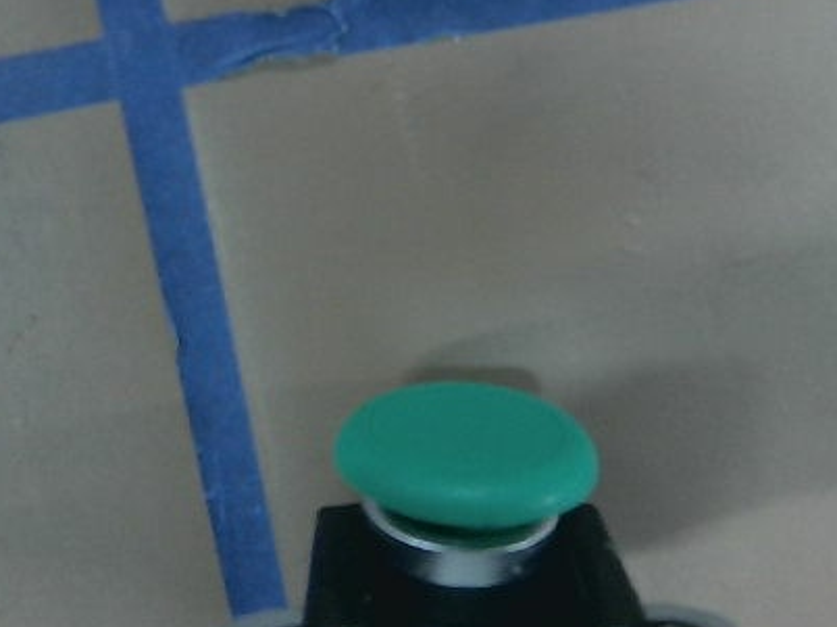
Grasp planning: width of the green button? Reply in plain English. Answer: The width across the green button works out to 1.6 inches.
